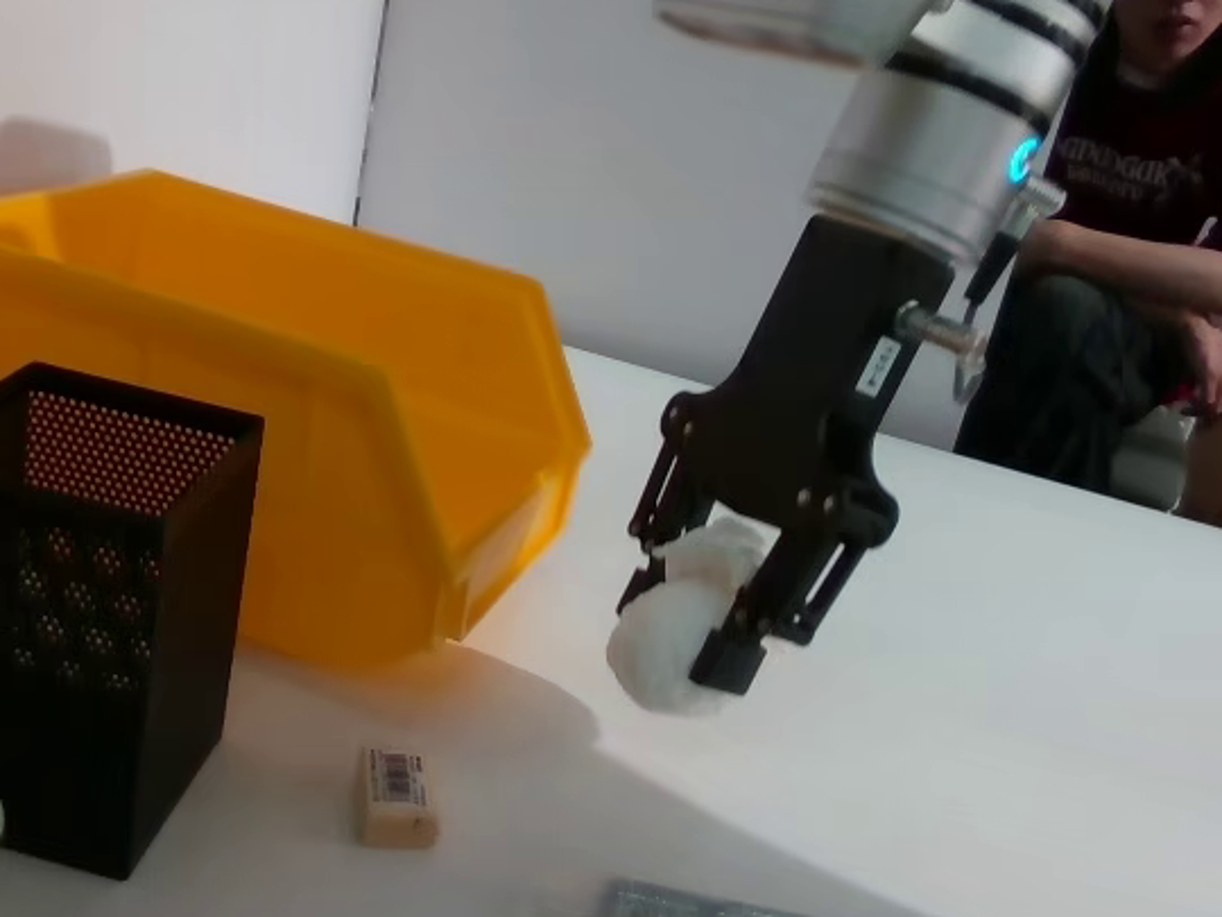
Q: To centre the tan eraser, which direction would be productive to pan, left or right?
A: Left.
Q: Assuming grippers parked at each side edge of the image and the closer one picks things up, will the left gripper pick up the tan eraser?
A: Yes.
